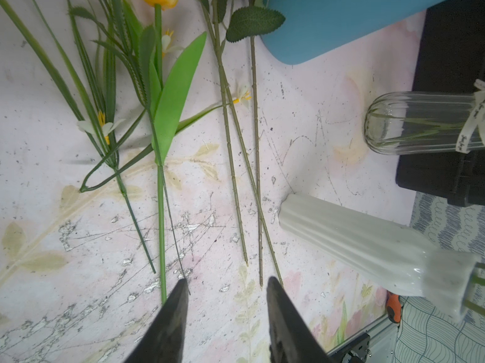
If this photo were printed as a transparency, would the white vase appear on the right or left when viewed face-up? Right.
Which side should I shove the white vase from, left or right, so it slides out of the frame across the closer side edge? Left.
